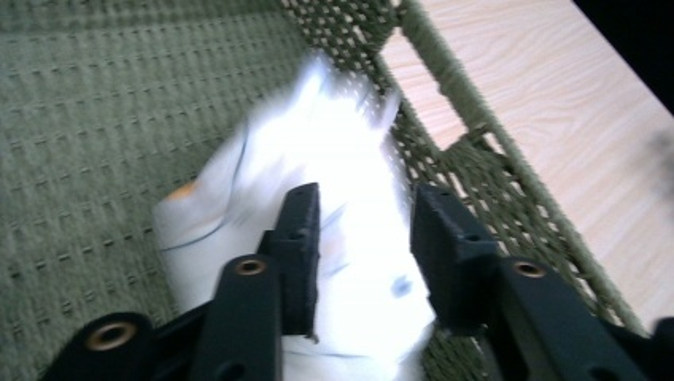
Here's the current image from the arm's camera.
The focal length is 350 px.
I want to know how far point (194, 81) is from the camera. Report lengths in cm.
26.0 cm
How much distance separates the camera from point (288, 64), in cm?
29.4 cm
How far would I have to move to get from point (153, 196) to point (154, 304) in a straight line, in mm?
67 mm
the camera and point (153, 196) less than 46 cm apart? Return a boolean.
true
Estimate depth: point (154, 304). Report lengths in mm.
196 mm
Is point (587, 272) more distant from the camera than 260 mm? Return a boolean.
false
